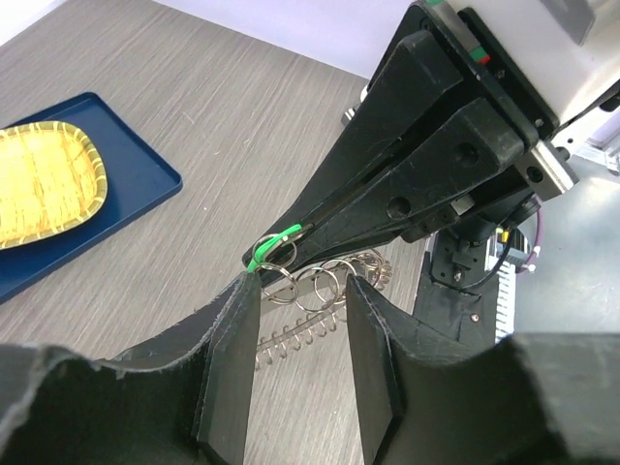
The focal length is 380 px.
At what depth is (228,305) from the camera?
105mm

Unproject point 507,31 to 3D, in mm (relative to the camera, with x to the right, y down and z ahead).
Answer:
(60, -62, 115)

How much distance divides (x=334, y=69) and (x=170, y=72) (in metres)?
0.280

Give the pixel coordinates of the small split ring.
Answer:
[282, 285]

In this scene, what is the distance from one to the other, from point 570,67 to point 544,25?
1.4 cm

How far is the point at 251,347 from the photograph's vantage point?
11.5 centimetres

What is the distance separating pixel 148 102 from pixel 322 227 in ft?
1.699

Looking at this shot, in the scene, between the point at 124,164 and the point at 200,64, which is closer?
the point at 124,164

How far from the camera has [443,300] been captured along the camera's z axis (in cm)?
47.6

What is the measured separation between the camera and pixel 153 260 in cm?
44.3

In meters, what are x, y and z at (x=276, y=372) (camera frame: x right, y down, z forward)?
(-0.036, 0.146, 0.402)

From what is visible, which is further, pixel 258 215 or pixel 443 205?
pixel 258 215

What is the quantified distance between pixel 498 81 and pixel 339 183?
0.064 metres

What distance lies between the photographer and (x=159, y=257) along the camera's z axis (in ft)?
1.463

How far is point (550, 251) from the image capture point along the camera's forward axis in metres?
0.545

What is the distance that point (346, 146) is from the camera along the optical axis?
0.146 metres

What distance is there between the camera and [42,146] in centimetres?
47.1

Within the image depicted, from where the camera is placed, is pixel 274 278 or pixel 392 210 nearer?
pixel 392 210
